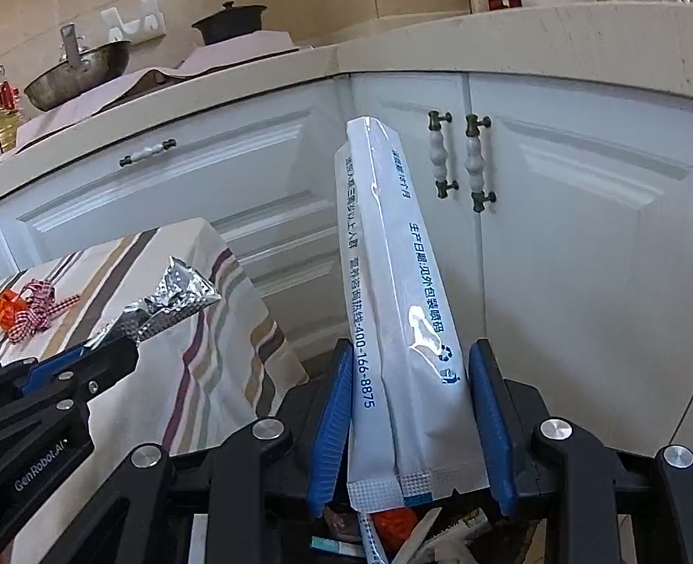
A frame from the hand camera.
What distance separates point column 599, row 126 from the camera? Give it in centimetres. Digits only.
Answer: 27.3
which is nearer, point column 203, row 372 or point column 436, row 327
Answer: point column 436, row 327
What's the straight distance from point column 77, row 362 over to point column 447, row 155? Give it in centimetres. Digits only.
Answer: 47.5
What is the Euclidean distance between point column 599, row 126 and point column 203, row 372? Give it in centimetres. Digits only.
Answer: 41.7
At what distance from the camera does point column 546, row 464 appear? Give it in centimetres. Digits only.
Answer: 6.7
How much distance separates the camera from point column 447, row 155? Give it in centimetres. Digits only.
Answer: 50.3
